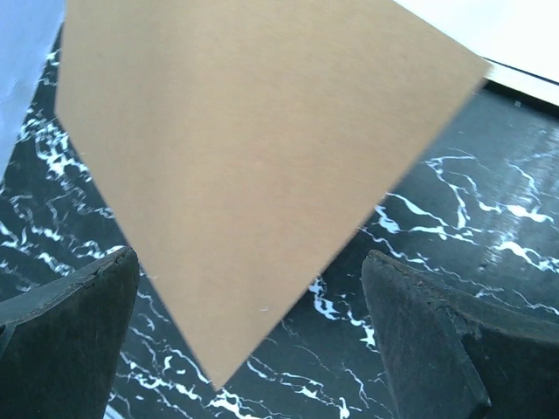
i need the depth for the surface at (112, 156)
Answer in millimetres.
Approx. 337 mm.
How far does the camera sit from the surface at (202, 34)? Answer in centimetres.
Approx. 24.7 cm.
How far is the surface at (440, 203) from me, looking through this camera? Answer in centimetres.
Approx. 36.8 cm.
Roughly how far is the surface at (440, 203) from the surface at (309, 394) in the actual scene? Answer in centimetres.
Approx. 23.3 cm.
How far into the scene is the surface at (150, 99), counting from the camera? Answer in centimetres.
Approx. 28.9 cm.
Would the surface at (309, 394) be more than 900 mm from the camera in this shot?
No.
